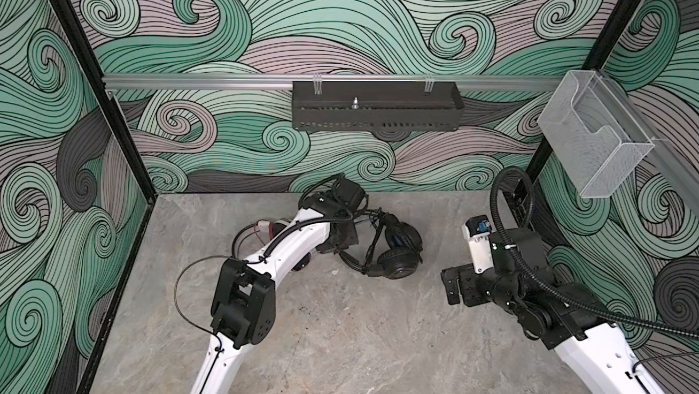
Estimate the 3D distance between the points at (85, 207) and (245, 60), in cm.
53.2
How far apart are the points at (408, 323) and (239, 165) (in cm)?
71.1
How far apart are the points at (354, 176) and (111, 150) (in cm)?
70.9
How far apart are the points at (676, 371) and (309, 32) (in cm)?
103.4
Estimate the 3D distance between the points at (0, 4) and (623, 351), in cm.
110.1
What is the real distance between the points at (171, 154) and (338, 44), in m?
0.591
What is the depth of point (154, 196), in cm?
125.3
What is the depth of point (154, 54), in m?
0.947
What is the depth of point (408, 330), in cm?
95.2
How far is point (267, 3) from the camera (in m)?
0.860
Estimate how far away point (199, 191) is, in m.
1.279
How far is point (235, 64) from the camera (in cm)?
96.2
